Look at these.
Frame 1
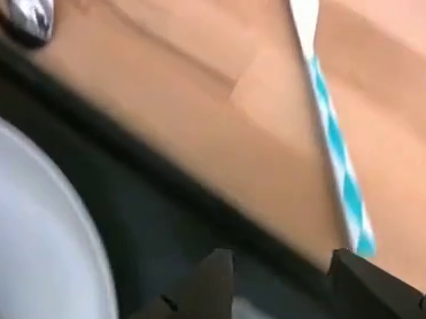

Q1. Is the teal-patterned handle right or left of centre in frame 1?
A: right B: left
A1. A

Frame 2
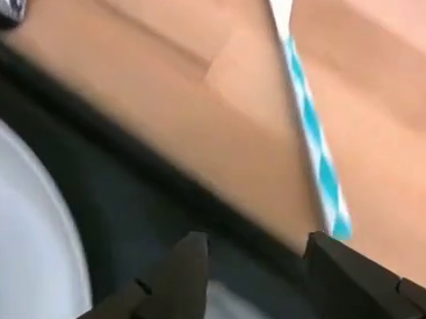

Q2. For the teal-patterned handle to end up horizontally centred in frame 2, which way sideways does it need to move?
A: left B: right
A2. A

